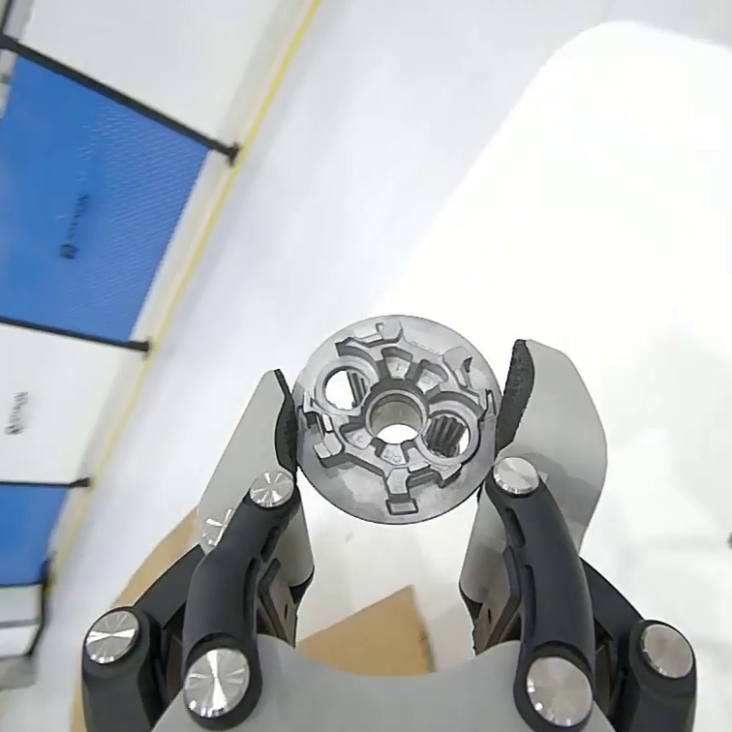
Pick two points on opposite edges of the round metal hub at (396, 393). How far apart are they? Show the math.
Real size ≈ 5.2 cm
Edge pixels: (396, 316), (396, 523)
Size in pixels = 523 − 316 = 207 px
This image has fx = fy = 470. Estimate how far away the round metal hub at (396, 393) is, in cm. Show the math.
Depth = focal length × real size / size in pixels = 470 × 5.2 / 207 = 11.8 cm
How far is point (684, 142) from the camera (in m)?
0.271
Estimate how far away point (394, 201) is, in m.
1.510
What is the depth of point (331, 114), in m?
1.907
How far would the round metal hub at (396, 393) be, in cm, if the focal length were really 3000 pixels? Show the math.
Depth = focal length × real size / size in pixels = 3000 × 5.2 / 207 = 75.4 cm
